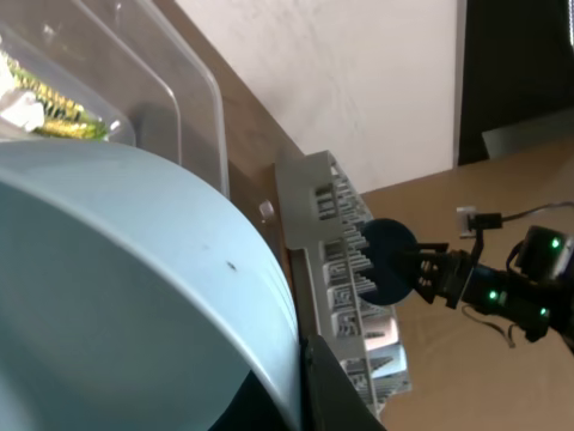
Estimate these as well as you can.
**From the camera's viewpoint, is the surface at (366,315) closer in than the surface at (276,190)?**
no

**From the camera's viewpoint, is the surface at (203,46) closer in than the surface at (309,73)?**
yes

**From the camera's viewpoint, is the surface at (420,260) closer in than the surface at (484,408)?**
yes

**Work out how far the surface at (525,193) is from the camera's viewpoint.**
108.2cm

